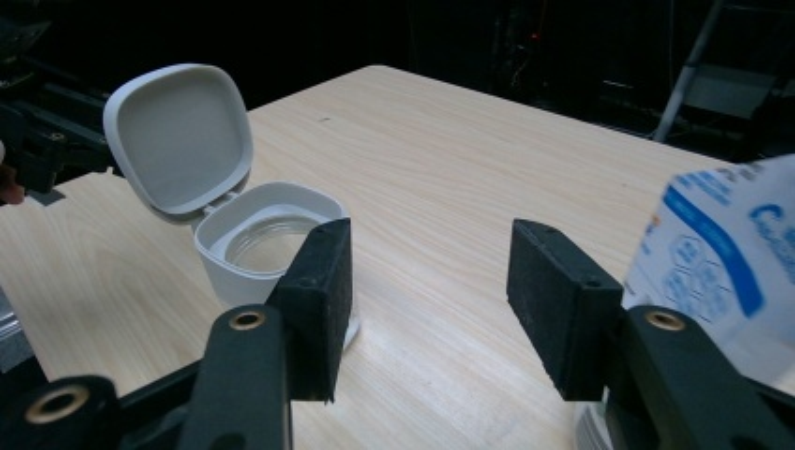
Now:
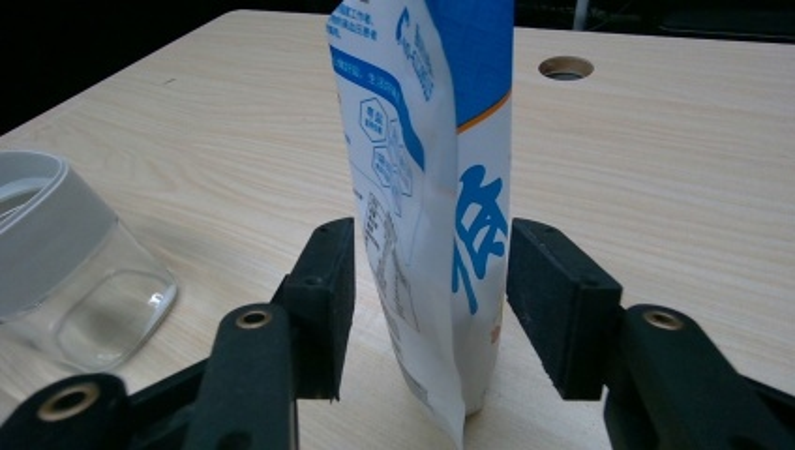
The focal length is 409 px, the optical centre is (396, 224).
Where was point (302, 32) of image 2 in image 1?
[444, 100]
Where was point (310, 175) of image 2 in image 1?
[469, 241]
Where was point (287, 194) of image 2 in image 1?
[450, 254]
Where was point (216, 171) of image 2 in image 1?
[380, 216]
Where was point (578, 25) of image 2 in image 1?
[662, 130]
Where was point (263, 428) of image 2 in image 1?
on the gripper
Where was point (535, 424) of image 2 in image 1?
out of view
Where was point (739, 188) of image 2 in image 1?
out of view
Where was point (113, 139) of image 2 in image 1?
[279, 163]
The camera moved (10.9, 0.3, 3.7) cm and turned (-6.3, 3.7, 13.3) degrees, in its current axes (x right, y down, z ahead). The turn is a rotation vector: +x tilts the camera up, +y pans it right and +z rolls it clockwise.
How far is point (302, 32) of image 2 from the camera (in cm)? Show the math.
In image 1: (444, 100)
Lens distortion: small
Corrected for the turn = (444, 100) rotated by (6.3, -3.7, -13.3) degrees = (383, 45)
Parallax in x = 383 - 302 = 81 px
Pixels from centre = 383 - 396 = -13 px
Depth = (focal length · move right - pixels from centre · move ahead) / parallax = (409 · 10.9 - (-13) · 3.7) / 81 = (4458.1 - (-48.1)) / 81 = 4506.2 / 81 = 55.6 cm
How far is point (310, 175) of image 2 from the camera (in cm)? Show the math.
In image 1: (469, 241)
Lens distortion: small
Corrected for the turn = (469, 241) rotated by (6.3, -3.7, -13.3) degrees = (439, 182)
Parallax in x = 439 - 310 = 129 px
Pixels from centre = 439 - 396 = 43 px
Depth = (focal length · move right - pixels from centre · move ahead) / parallax = (409 · 10.9 - 43 · 3.7) / 129 = (4458.1 - 159.1) / 129 = 4299 / 129 = 33.3 cm
